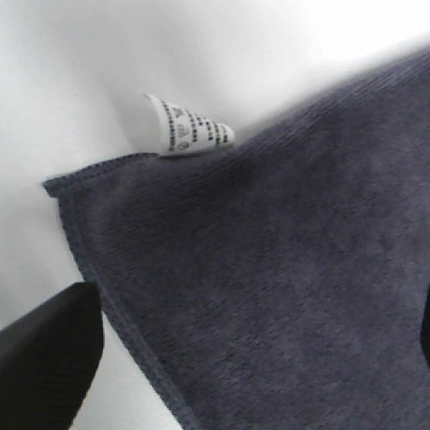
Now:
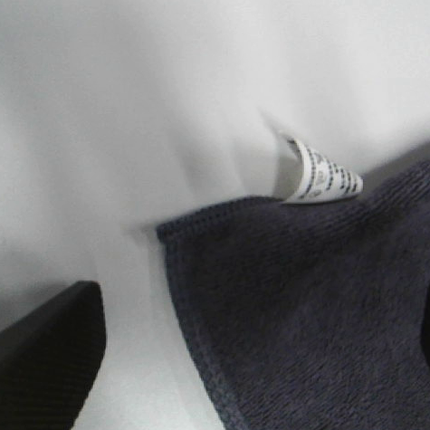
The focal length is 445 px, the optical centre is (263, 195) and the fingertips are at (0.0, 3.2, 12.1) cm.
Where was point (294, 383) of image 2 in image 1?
[198, 315]
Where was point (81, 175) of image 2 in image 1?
out of view
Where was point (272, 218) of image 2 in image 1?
[146, 170]
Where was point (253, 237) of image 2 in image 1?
[129, 187]
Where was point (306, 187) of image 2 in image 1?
[169, 140]
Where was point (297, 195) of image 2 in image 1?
[165, 148]
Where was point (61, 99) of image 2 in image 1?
out of view
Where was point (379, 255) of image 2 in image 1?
[267, 200]
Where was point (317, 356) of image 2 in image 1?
[218, 291]
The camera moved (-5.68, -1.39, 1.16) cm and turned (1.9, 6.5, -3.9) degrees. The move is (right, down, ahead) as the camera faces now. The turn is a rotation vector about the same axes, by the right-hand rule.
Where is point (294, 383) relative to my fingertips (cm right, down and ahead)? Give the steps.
Same point in image 1: (198, 315)
Lens distortion: small
Corrected for the turn = (198, 315) rotated by (-1.9, -6.5, 3.9) degrees = (136, 328)
Parallax in x = 136 − 294 = -158 px
Pixels from centre = 136 − 263 = -127 px
Depth = (focal length × move right − pixels from centre × move ahead) ÷ parallax = (445 × (-5.68) − (-127) × 1.16) ÷ (-158) = (-2527.6 − (-147.32)) ÷ (-158) = -2380.28 ÷ (-158) = 15.1 cm
Right of the camera = (x − centre x) × depth ÷ focal length = (294 − 263) × 15.1 ÷ 445 = 1.1 cm
Down from the camera = (y − centre y) × depth ÷ focal length = (383 − 195) × 15.1 ÷ 445 = 6.4 cm
Offset = (right, down, depth) − fingertips = (1.1, 6.4, 15.1) − (0.0, 3.2, 12.1) = (1.1, 3.2, 3.0) cm
If I closed now, would that point be between the fingertips? no
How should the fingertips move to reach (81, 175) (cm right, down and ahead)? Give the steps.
Same point in image 1: out of view, so can't triangulate
Estimated depth ≈ 12.2 cm
Right of the camera = (x − centre x) × depth ÷ focal length = (81 − 263) × 12.2 ÷ 445 = -5.0 cm
Down from the camera = (y − centre y) × depth ÷ focal length = (175 − 195) × 12.2 ÷ 445 = -0.5 cm
Offset = (right, down, depth) − fingertips = (-5.0, -0.5, 12.2) − (0.0, 3.2, 12.1) = (-5.0, -3.7, 0.1) cm
If I closed now, would that point be between the fingertips? no
